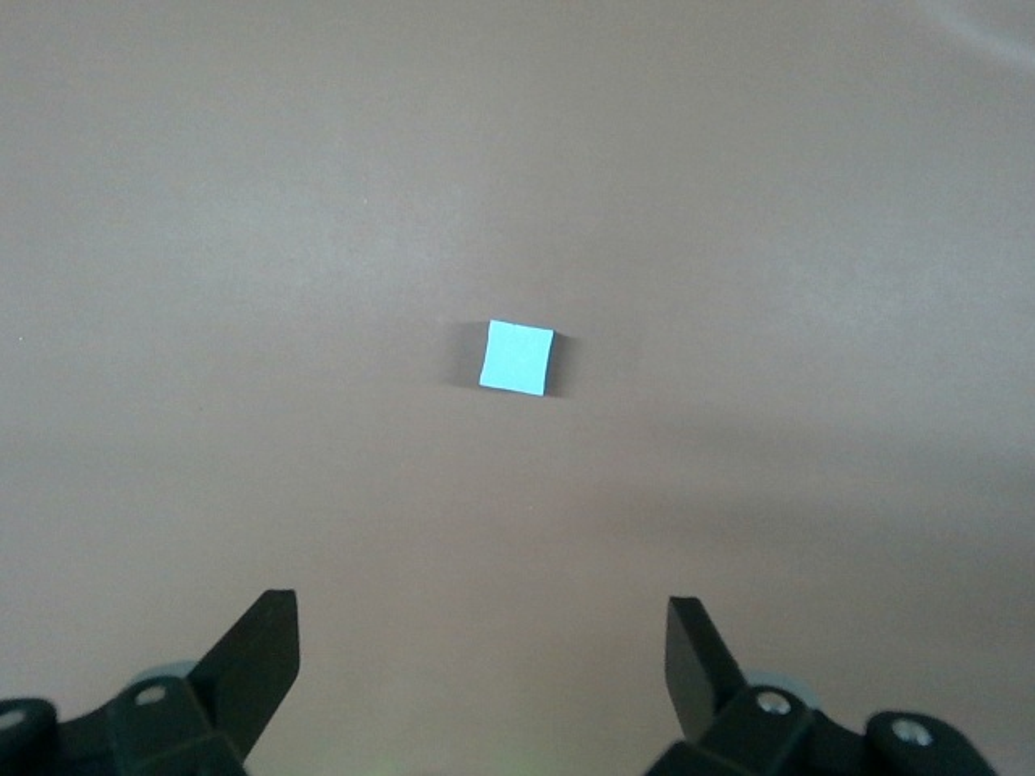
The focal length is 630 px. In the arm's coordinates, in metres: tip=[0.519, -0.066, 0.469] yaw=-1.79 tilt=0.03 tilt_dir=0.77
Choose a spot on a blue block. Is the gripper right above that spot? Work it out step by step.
Blue block: pixel (519, 354)
Spot straight below the gripper: (524, 422)
Error right in the picture ≈ -0.002 m
Error up in the picture ≈ 0.068 m
Picture right, in the arm's axes = (cos(yaw), sin(yaw)) = (cos(-1.79), sin(-1.79)) = (-0.217, -0.976)
Picture up, in the arm's axes = (-sin(yaw), cos(yaw)) = (0.976, -0.217)
Move = error right · picture right + error up · picture up = -0.002 · (-0.217, -0.976) + 0.068 · (0.976, -0.217) = (0.067, -0.013) m
Target = tip + move = (0.519, -0.066) + (0.067, -0.013) = (0.586, -0.079) m
Distance to move = √(0.067² + (-0.013)²) = 0.068 m
Lined up (within 0.02 m)? 0.068 ≥ 0.02, so no
